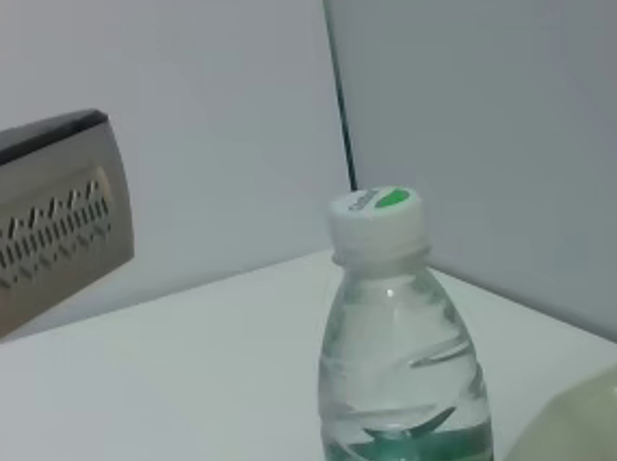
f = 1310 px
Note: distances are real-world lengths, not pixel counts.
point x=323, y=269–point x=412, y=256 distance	20.7 inches
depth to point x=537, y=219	31.0 inches
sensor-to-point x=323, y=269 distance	37.5 inches
